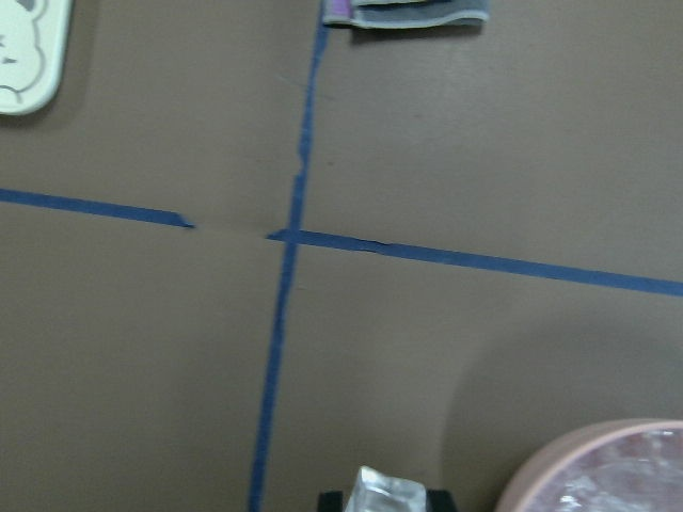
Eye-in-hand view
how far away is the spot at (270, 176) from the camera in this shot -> roughly 36.9 centimetres
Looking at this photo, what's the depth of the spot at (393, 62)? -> roughly 37.0 centimetres
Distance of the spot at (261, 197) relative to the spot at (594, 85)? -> roughly 25.8 centimetres
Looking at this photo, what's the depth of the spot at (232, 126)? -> roughly 37.3 centimetres
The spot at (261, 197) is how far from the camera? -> roughly 36.8 centimetres
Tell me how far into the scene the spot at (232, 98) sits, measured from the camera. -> roughly 37.4 centimetres
